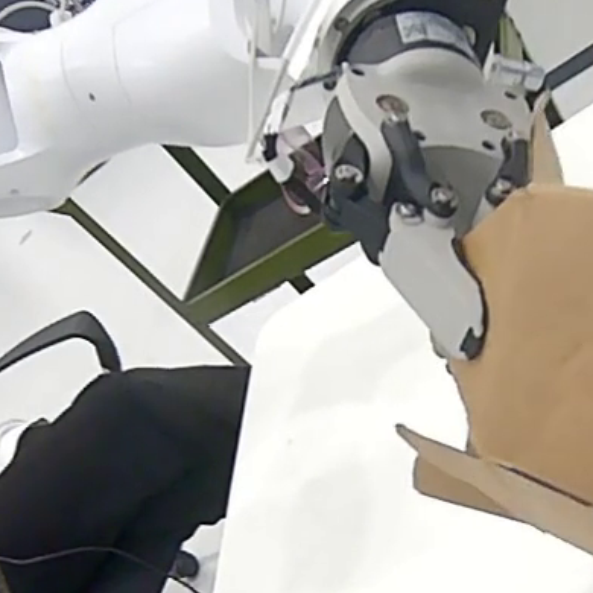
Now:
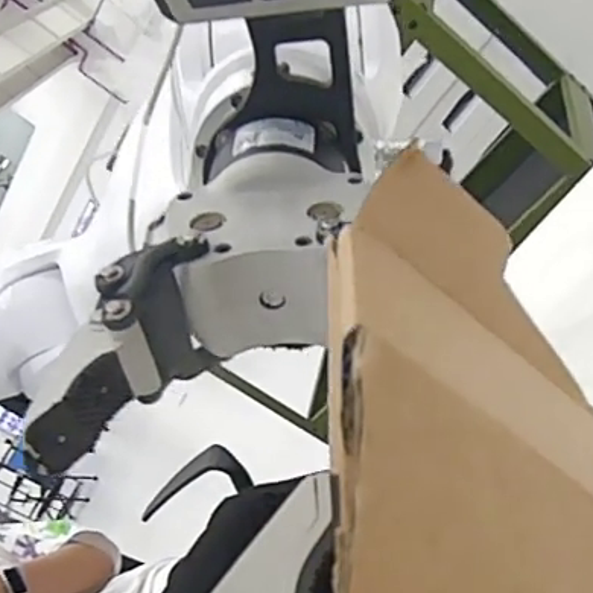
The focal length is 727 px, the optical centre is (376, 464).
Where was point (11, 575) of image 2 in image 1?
out of view
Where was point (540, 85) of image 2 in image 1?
hidden
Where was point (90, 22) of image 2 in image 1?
out of view
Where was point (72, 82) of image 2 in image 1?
out of view
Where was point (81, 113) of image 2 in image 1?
out of view
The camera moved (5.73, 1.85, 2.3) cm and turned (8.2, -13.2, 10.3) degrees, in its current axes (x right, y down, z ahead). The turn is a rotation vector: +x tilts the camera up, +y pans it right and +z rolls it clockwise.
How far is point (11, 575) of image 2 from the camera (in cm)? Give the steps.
In image 1: out of view, so can't triangulate
Estimated depth ≈ 96.8 cm
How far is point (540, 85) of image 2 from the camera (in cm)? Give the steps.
In image 1: hidden, so can't triangulate
Estimated depth ≈ 107.4 cm
